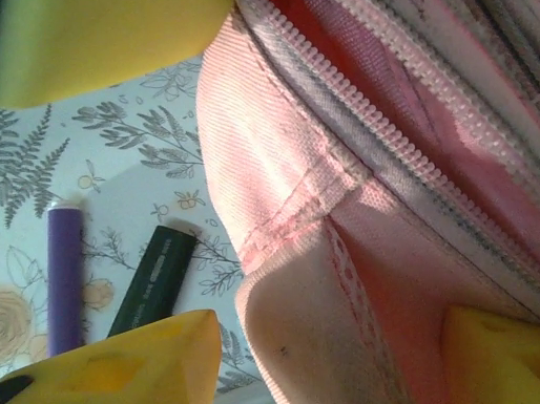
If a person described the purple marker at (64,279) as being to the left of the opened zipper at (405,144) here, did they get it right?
Yes.
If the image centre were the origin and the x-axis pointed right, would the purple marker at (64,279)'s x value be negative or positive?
Negative.
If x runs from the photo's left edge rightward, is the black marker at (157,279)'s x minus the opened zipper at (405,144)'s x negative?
Yes.
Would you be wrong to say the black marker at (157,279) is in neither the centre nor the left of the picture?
Yes.
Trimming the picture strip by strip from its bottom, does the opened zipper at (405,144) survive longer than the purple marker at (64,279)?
Yes.
